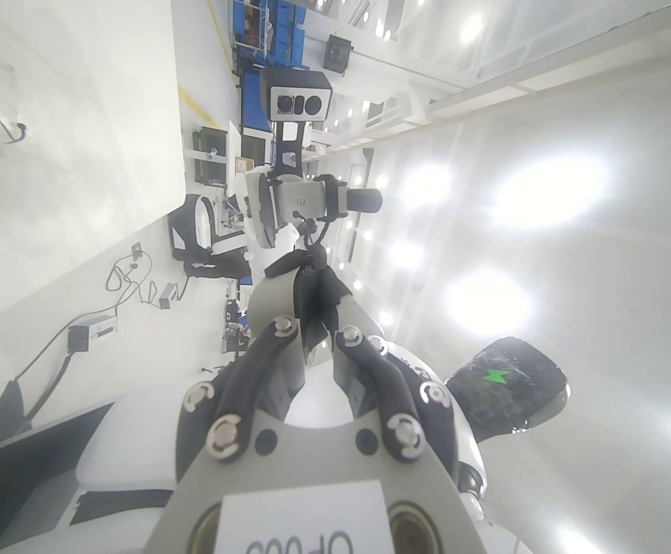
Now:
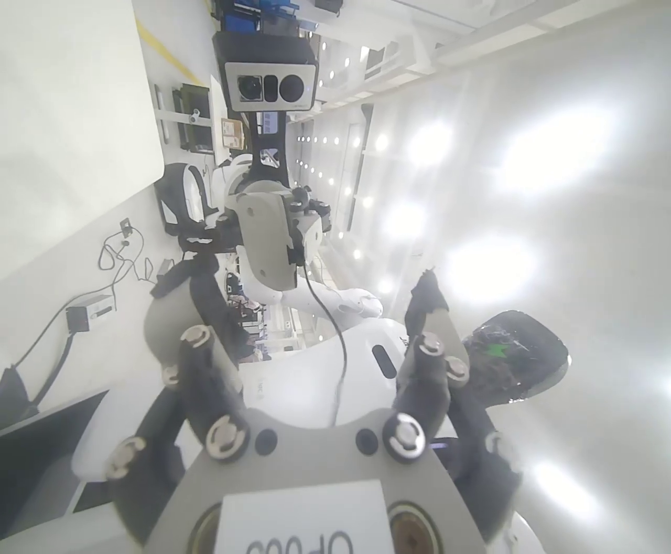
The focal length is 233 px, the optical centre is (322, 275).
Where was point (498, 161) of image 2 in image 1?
[492, 201]
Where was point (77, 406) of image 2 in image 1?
[76, 420]
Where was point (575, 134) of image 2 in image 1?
[562, 179]
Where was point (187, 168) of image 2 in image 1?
[200, 198]
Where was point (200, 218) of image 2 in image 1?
[207, 245]
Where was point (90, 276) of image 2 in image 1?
[97, 296]
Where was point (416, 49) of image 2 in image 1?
[412, 104]
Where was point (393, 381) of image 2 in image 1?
hidden
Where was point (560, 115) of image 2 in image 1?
[546, 162]
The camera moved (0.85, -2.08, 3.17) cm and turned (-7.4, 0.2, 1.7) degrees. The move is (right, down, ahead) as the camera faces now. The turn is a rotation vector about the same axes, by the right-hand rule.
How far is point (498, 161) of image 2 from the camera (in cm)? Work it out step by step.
In image 1: (492, 201)
Lens distortion: small
Without the rotation = (492, 201) rotated by (7.4, -0.2, -1.7) degrees = (497, 161)
Disparity in x = 497 - 498 = -1 px, too small to triangulate
Depth by eye ≈ 377.5 cm
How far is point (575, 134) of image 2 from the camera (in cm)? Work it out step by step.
In image 1: (562, 179)
Lens distortion: small
Without the rotation = (562, 179) rotated by (7.4, -0.2, -1.7) degrees = (573, 134)
Disparity in x = 573 - 575 = -2 px, too small to triangulate
Depth by eye ≈ 305.6 cm
